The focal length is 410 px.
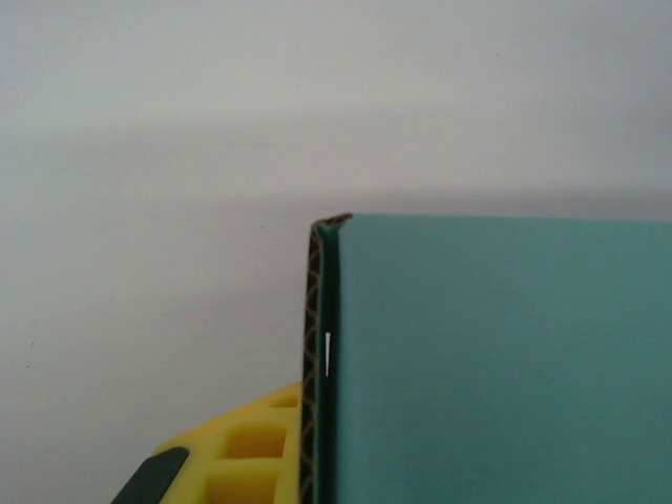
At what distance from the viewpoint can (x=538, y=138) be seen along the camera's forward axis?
8.56 inches

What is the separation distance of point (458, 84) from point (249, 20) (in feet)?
0.423

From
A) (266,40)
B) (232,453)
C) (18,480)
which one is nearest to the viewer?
(232,453)

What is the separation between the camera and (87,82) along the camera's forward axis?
0.691 feet

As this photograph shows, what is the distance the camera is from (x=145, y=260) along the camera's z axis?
0.168m

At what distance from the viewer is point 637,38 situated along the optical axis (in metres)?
0.266

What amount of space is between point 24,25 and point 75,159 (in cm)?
10.5

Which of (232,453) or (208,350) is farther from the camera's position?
(208,350)

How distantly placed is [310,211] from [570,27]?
22.5 centimetres

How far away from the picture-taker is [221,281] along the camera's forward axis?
16.6 centimetres

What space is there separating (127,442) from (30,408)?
0.119 feet

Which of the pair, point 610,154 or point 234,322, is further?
point 610,154

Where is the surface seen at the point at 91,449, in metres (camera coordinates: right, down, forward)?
(-0.080, 0.066, 0.136)

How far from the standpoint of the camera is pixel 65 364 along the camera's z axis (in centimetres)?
14.7

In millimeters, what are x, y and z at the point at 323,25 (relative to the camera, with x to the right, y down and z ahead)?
(-5, -136, 246)

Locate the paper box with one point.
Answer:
[504, 357]

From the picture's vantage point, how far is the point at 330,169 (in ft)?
0.646

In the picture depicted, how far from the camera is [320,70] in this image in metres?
0.228
